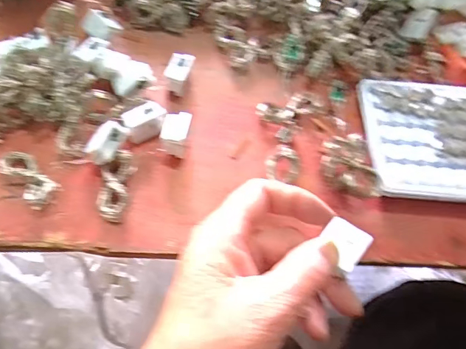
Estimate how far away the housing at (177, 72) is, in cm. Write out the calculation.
Endpoints: (187, 54), (173, 95)
True size ≈ 3.3 cm
Size in pixels = √((187 − 173)² + (95 − 54)²) = 43 px
Focal length ≈ 430 px
Depth = focal length × true size / size in pixels = 430 × 3.3 / 43 = 33.0 cm
